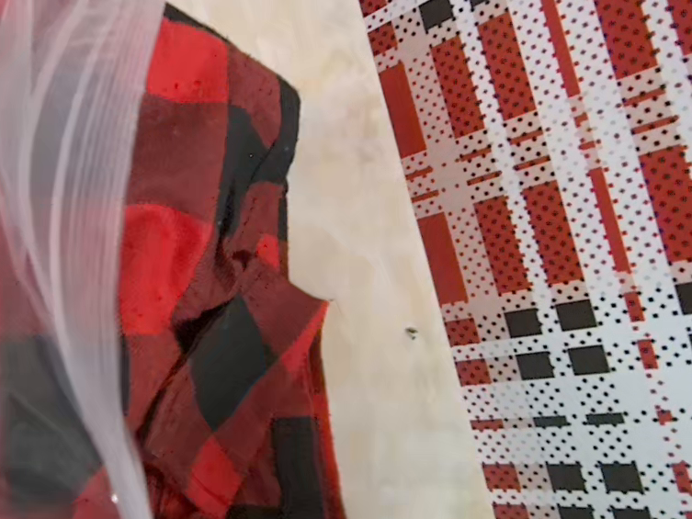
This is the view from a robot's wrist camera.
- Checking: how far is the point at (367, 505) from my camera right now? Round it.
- 33cm
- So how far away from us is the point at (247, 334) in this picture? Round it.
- 23cm
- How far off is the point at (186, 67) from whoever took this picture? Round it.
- 20cm
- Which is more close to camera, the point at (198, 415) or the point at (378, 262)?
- The point at (198, 415)
